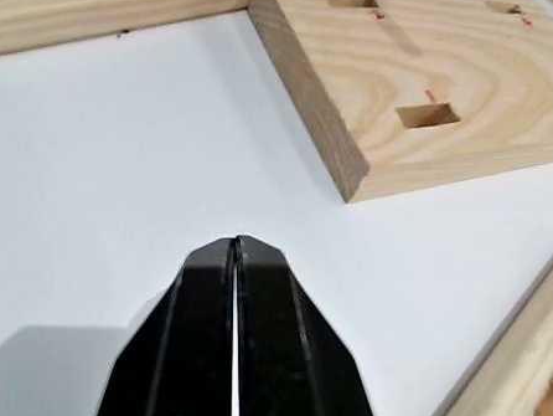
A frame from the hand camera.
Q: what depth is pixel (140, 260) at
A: 140 millimeters.
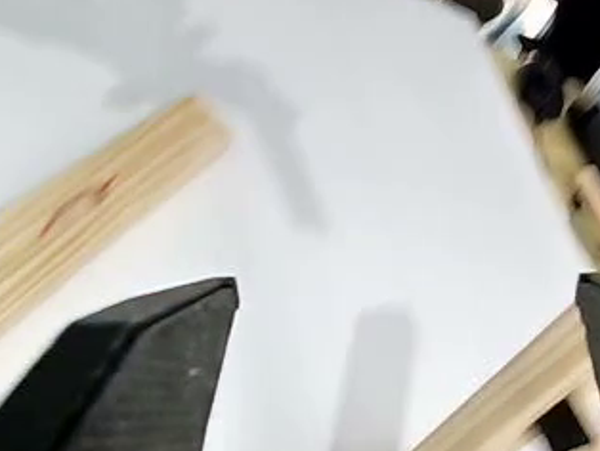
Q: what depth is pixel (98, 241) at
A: 297 millimeters.
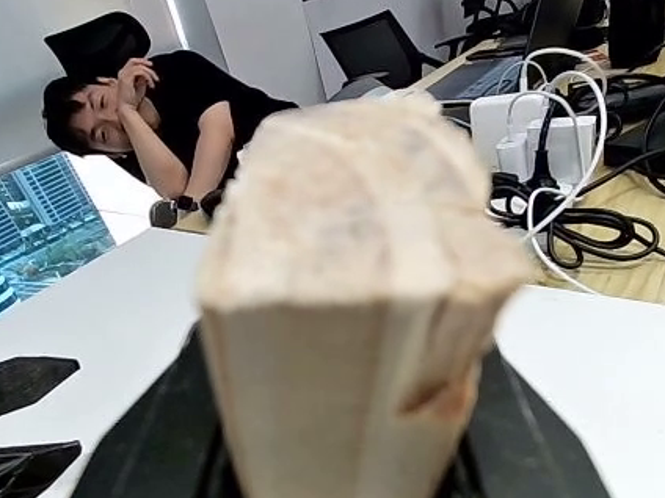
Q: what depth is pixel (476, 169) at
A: 66 millimeters.
